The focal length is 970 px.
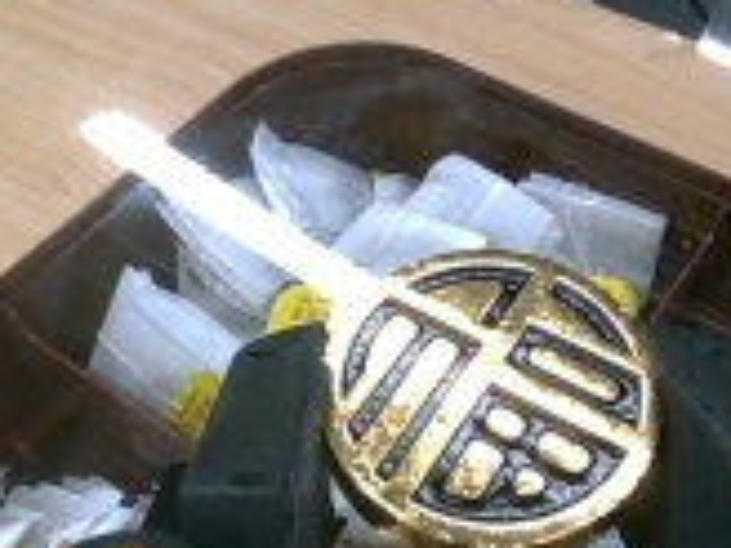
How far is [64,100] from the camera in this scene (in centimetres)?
36.4

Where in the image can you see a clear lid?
[11,184]

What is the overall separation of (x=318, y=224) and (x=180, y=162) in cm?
4.0

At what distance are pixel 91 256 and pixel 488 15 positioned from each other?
210 millimetres

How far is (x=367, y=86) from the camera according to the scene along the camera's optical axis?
27.9 centimetres

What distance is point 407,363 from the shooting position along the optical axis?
94mm

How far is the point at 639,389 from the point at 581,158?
17.4 centimetres

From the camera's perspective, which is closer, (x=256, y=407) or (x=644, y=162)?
(x=256, y=407)

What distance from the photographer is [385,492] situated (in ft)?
0.286

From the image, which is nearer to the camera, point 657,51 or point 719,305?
point 719,305

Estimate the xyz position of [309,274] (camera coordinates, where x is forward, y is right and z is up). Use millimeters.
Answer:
(246, -14, 0)

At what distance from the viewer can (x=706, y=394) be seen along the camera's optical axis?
8.4cm

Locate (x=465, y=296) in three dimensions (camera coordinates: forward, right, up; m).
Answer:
(0.098, 0.010, -0.002)

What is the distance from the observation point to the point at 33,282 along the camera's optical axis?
23.2cm

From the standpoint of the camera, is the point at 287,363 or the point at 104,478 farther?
the point at 104,478

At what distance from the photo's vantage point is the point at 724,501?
0.076m

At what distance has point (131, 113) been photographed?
0.357m
